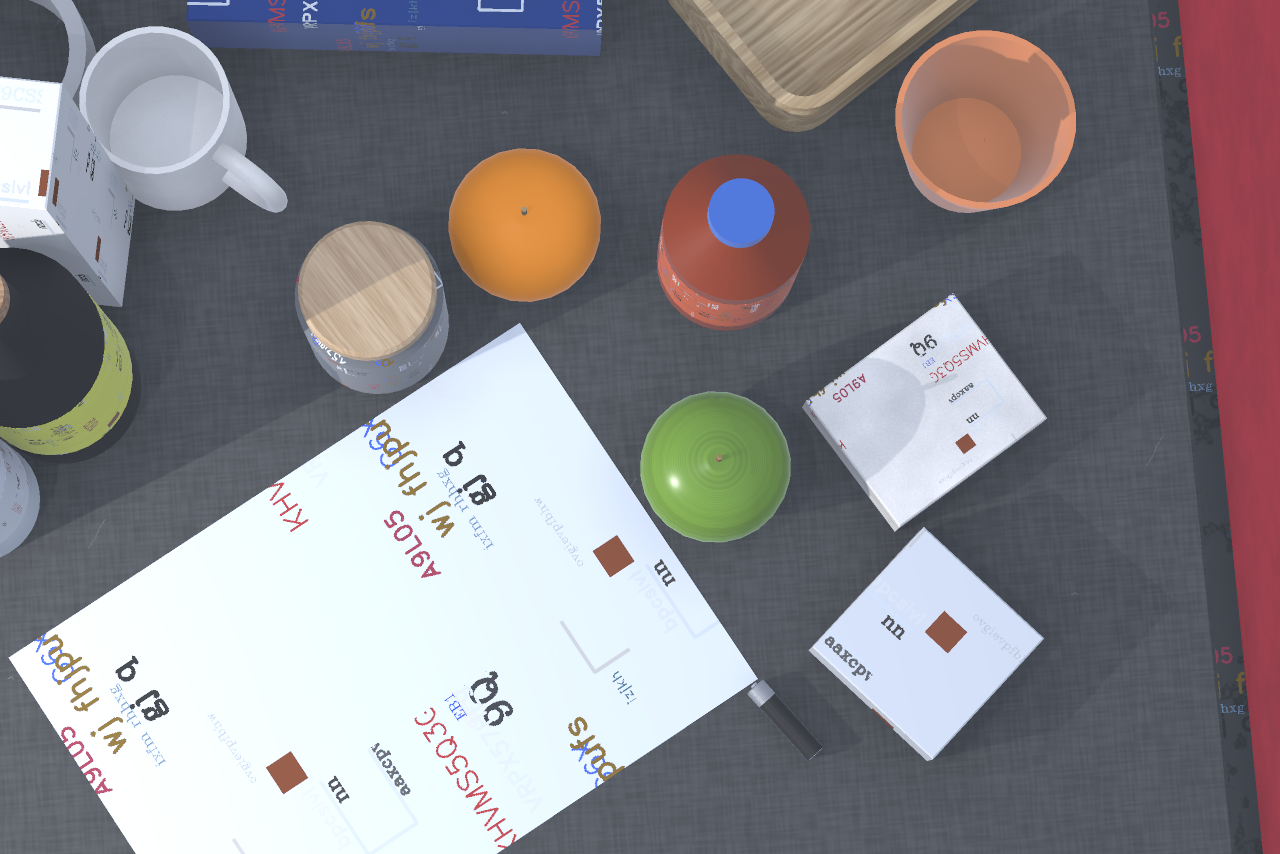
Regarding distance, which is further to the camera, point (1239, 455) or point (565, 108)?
point (1239, 455)

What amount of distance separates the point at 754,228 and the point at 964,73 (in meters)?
0.179

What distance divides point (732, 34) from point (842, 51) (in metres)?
0.079

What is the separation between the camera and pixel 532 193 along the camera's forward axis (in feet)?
5.748

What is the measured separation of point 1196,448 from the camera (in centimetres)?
263.8

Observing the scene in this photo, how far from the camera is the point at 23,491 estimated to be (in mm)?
1740

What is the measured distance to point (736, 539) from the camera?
5.914 feet

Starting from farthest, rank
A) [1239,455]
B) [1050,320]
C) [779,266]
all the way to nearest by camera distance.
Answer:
[1239,455], [1050,320], [779,266]

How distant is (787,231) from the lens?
5.592ft

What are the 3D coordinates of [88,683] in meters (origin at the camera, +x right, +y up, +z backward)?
(-0.267, -0.124, -1.787)

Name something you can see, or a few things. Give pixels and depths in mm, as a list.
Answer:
- mug (169, 120): 1816 mm
- battery (785, 720): 1783 mm

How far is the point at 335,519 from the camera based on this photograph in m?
1.799

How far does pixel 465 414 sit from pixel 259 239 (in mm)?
134

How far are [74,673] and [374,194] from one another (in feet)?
0.906

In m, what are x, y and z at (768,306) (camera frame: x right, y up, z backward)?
(0.062, 0.058, -1.767)

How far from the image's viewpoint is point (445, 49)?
1.819m

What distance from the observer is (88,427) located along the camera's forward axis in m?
1.715
